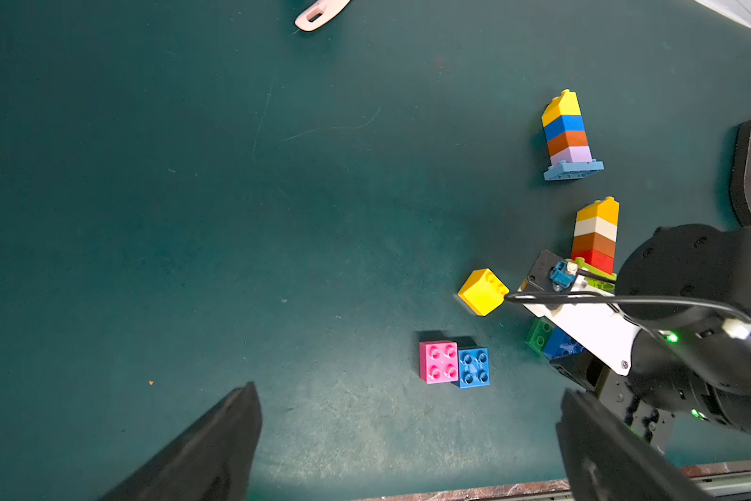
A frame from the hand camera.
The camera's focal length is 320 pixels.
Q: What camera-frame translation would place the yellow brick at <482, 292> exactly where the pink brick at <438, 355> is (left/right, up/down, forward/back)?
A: 4.4 cm to the left, 5.1 cm down, 1.6 cm back
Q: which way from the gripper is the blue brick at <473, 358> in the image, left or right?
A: Right
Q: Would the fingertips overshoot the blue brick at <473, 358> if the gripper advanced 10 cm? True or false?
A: False
